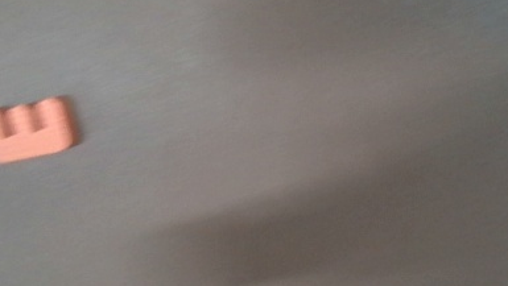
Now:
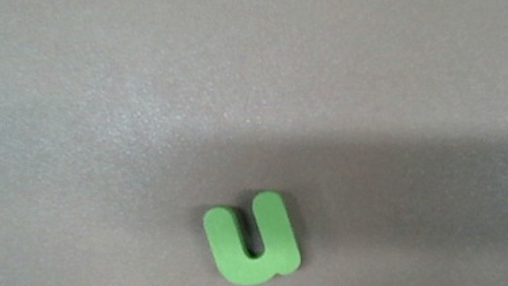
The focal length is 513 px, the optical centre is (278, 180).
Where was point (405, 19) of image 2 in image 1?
out of view
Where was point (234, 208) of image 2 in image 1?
out of view
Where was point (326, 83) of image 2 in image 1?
out of view
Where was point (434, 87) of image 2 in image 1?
out of view
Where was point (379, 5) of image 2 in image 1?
out of view
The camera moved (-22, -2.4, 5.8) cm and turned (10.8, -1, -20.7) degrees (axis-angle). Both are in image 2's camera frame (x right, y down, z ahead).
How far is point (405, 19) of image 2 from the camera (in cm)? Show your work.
Match in image 1: out of view, so can't triangulate
Depth by eye ~ 14.6 cm
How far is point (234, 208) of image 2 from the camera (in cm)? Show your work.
Match in image 1: out of view, so can't triangulate
Depth by eye ~ 15.1 cm
